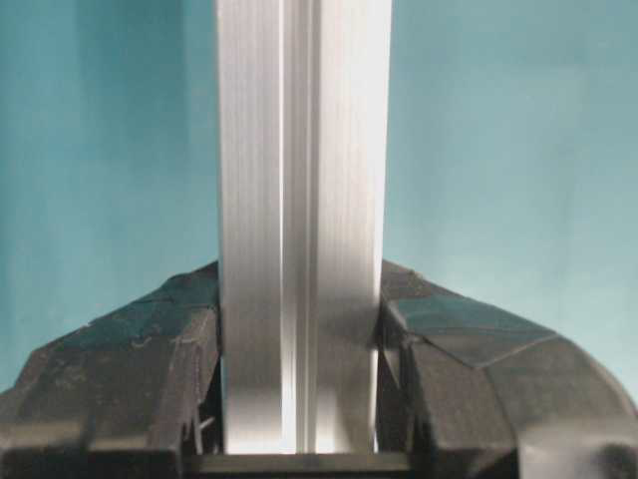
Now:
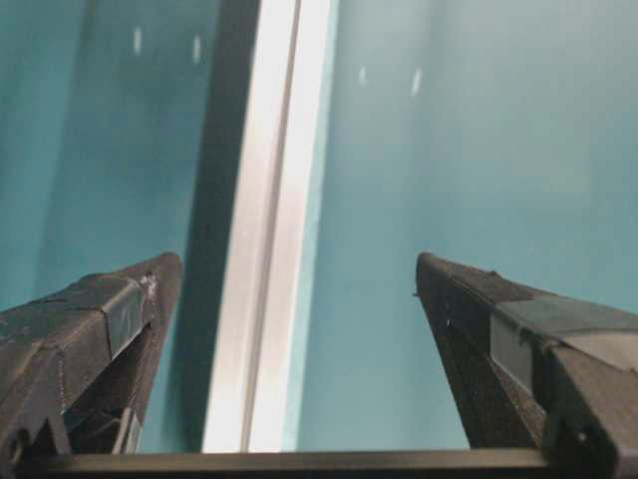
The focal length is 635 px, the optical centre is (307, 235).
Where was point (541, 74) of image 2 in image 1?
out of view
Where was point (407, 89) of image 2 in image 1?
out of view
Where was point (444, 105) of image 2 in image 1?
out of view
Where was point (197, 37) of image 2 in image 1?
out of view
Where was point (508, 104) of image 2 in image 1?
out of view
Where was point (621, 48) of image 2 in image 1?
out of view
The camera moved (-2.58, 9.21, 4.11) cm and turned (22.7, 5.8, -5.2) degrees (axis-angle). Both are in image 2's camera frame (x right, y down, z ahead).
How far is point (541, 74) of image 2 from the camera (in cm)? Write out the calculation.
Match in image 1: out of view, so can't triangulate
Estimated depth ≈ 35.1 cm
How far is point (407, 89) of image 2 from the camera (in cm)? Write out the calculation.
Match in image 1: out of view, so can't triangulate
Estimated depth ≈ 34.3 cm
